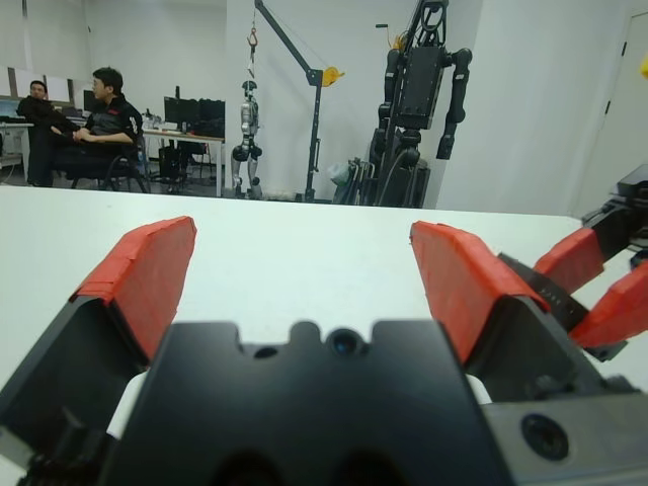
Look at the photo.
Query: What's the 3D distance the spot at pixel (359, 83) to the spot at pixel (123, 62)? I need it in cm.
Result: Around 292.9 cm.
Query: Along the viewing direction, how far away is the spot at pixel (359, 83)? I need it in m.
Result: 3.045 m.
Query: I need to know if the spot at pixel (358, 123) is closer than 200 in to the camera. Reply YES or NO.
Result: YES
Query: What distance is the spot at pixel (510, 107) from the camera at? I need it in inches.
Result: I'd say 94.9 in.
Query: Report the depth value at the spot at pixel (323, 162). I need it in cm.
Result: It's about 333.3 cm away.
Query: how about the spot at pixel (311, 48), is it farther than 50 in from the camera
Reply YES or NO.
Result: YES
